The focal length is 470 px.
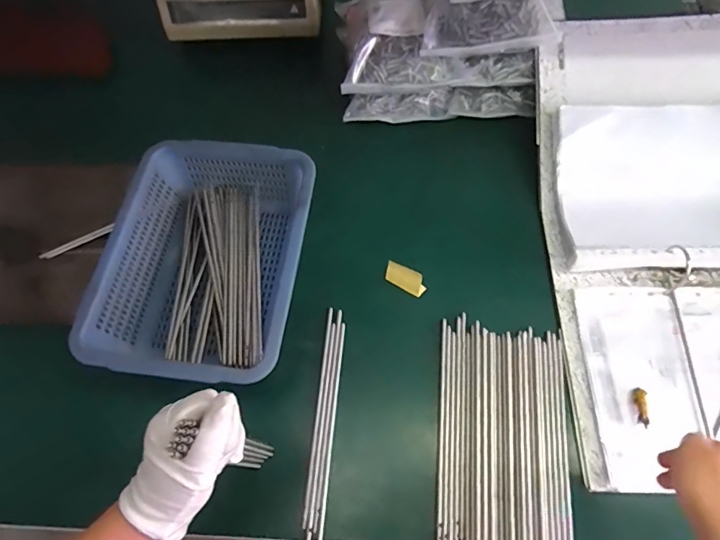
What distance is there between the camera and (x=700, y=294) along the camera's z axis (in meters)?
0.58

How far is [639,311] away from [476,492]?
0.30 meters

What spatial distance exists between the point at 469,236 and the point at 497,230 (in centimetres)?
4.4

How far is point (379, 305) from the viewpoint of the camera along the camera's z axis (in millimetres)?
692

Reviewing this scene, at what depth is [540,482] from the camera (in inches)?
20.14

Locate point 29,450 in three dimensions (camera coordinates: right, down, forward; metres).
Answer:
(-0.404, 0.221, 0.579)

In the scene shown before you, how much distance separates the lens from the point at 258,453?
1.749 ft

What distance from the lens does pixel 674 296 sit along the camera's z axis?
1.925 feet

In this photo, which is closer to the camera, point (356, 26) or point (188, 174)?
point (188, 174)

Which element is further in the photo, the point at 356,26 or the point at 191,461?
the point at 356,26

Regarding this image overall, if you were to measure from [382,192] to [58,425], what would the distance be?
0.53 m

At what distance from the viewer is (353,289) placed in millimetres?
675

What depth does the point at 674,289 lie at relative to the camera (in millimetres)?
585

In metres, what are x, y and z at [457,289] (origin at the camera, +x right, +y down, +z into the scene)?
(0.148, 0.030, 0.721)

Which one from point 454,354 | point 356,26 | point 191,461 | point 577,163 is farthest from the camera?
point 356,26

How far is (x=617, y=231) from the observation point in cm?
61.5

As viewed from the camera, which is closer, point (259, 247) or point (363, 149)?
point (259, 247)

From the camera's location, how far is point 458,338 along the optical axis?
0.58m

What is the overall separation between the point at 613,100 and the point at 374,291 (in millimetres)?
431

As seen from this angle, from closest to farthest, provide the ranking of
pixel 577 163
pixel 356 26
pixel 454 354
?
1. pixel 454 354
2. pixel 577 163
3. pixel 356 26

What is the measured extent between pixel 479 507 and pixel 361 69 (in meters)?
0.59

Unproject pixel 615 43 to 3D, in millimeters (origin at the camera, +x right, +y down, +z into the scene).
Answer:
(352, -312, 652)

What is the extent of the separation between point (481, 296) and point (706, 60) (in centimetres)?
43.8
